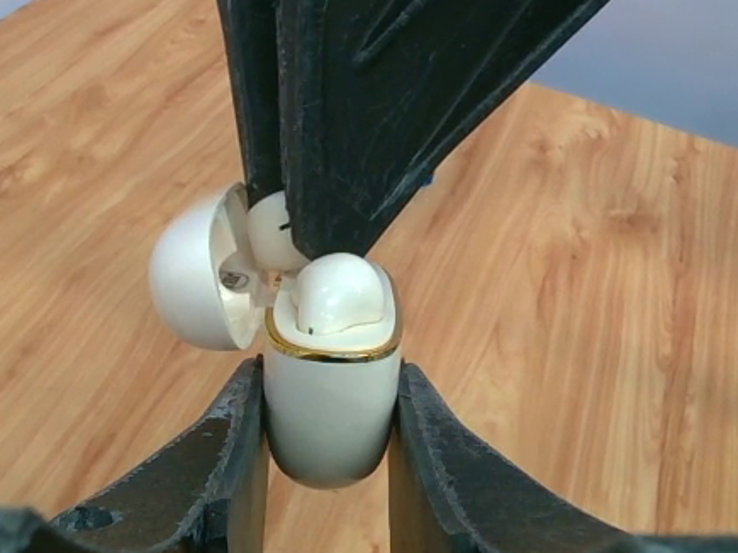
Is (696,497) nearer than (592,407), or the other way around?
(696,497)

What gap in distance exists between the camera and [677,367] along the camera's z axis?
49.9cm

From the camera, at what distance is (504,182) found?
60.8 cm

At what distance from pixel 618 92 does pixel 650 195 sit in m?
0.18

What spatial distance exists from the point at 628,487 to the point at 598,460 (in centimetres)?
2.2

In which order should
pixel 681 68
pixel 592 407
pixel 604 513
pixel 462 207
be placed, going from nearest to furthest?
pixel 604 513
pixel 592 407
pixel 462 207
pixel 681 68

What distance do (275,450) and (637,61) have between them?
2.349 ft

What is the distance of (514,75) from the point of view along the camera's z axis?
0.13 meters

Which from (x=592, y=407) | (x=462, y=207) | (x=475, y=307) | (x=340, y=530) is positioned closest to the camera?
(x=340, y=530)

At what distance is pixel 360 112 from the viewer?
121 mm

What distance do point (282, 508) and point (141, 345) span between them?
13.7 centimetres

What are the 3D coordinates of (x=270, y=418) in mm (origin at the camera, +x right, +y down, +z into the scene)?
(-16, 23, 119)

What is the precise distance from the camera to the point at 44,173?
53.5cm

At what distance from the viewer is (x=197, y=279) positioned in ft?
0.36

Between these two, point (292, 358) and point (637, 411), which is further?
point (637, 411)

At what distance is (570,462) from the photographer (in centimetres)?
43.5

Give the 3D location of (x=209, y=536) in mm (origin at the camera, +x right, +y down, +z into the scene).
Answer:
(-16, 26, 71)

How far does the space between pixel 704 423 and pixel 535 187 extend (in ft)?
0.76

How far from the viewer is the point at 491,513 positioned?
0.262 ft

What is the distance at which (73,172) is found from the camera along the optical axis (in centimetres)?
54.2

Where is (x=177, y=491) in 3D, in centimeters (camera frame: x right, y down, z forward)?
(-2.2, 2.5, 8.3)

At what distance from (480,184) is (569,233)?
81 millimetres

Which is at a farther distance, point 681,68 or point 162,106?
point 681,68
